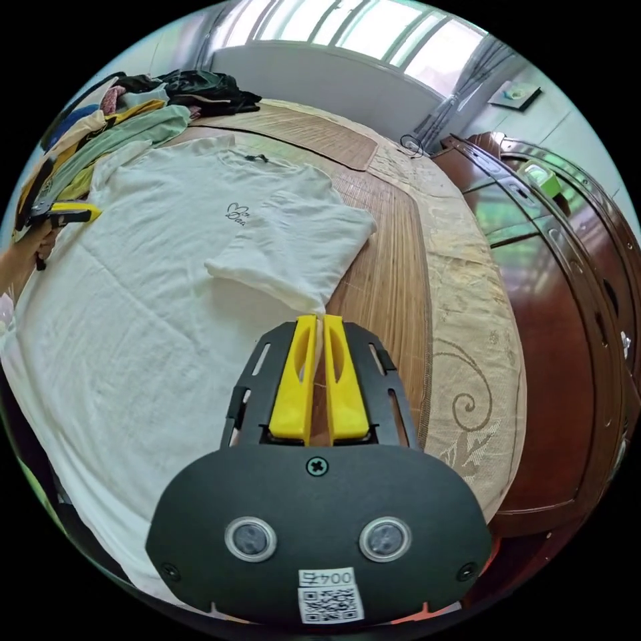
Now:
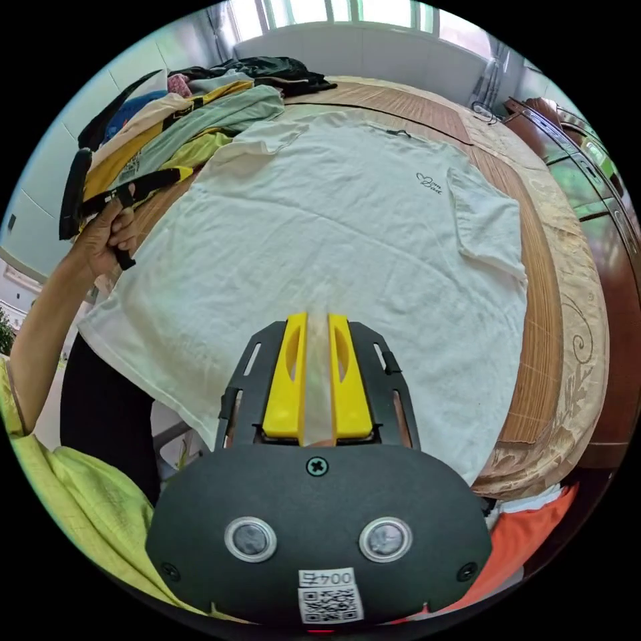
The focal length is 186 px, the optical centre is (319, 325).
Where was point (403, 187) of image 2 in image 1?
[197, 224]
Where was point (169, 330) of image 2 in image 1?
out of view
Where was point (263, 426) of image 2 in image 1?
on the gripper
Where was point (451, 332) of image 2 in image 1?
[173, 404]
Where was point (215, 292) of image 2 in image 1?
out of view
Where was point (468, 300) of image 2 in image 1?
[207, 365]
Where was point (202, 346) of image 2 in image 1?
out of view
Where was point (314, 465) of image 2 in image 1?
on the gripper
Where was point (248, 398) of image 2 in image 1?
on the gripper
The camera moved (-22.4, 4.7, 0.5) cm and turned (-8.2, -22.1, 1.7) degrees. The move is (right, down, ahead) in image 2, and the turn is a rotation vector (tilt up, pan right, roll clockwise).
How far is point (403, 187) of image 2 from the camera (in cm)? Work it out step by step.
Match in image 1: (197, 224)
Lens distortion: too large to triangulate
Depth by eye ≈ 23.1 cm
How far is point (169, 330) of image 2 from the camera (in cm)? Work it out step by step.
Match in image 1: out of view, so can't triangulate
Depth by eye ≈ 19.9 cm
